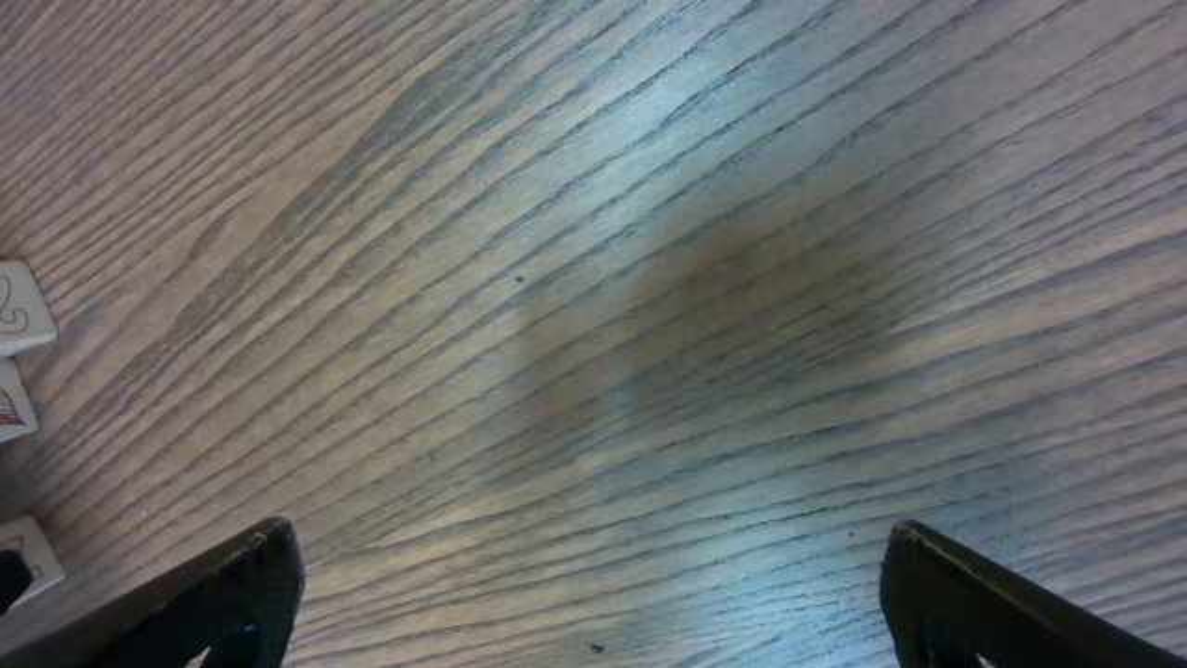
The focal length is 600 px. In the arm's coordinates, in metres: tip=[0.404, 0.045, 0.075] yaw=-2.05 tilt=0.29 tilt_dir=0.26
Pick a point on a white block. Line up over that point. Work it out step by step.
White block: pixel (34, 548)
Spot straight below the gripper: (644, 393)
Gap right in the picture ≈ -0.246 m
Gap up in the picture ≈ -0.084 m
Picture right, in the arm's axes = (cos(yaw), sin(yaw)) = (cos(-2.05), sin(-2.05)) = (-0.461, -0.887)
Picture up, in the arm's axes = (-sin(yaw), cos(yaw)) = (0.887, -0.461)
Move = gap right × picture right + gap up × picture up = -0.246 × (-0.461, -0.887) + (-0.084) × (0.887, -0.461) = (0.039, 0.257) m
New position = tip + move = (0.404, 0.045) + (0.039, 0.257) = (0.443, 0.302) m
Distance to move = √(0.039² + 0.257²) = 0.260 m
Already lined up (within 0.02 m)? 0.260 ≥ 0.02, so no
